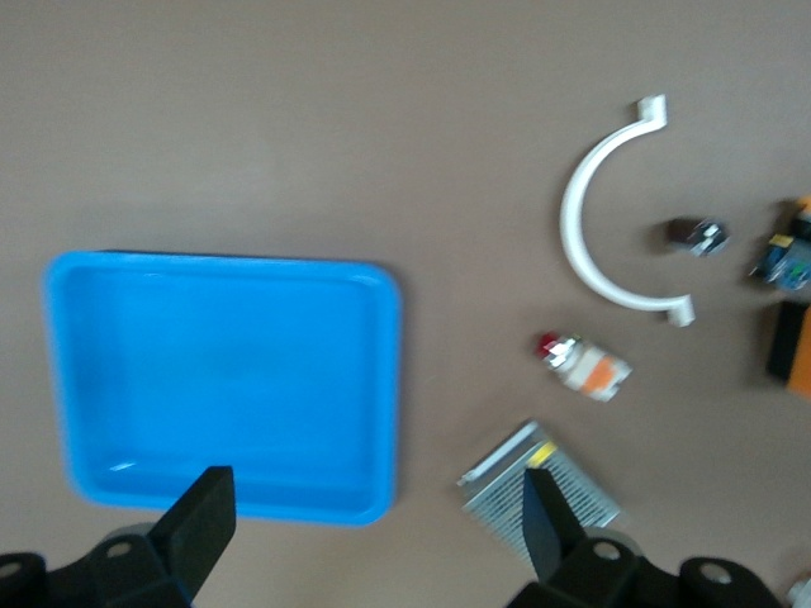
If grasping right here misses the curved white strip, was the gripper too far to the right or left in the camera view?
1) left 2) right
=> 1
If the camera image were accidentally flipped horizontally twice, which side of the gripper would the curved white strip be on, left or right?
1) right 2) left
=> 1
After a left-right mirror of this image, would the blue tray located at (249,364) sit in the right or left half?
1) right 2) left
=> 1
